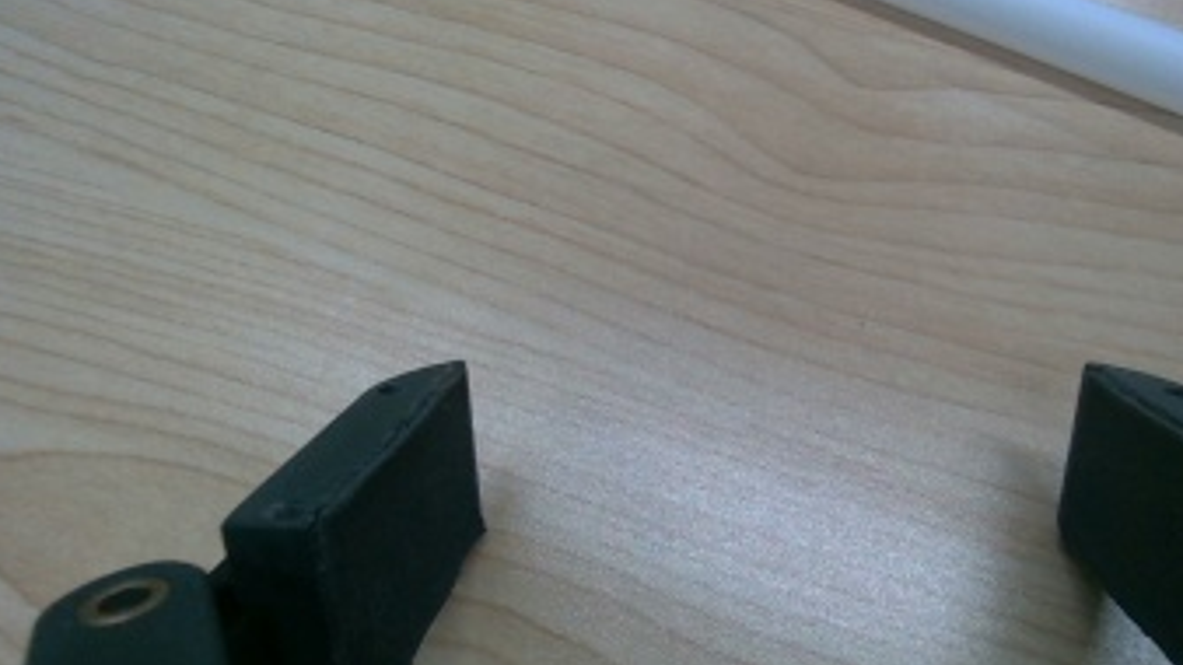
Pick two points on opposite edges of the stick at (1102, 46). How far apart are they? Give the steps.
Real size: about 1.4 cm
Edges: (1090, 80), (1116, 11)
Size in pixels = sqrt((1116 - 1090)^2 + (80 - 11)^2) = 74 px
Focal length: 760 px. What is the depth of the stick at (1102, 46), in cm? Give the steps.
Depth = focal length * real size / size in pixels = 760 * 1.4 / 74 = 14.4 cm
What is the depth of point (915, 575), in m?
0.10
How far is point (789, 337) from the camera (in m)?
0.12
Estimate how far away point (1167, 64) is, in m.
0.14
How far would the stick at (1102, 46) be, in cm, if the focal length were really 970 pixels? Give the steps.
Depth = focal length * real size / size in pixels = 970 * 1.4 / 74 = 18.4 cm
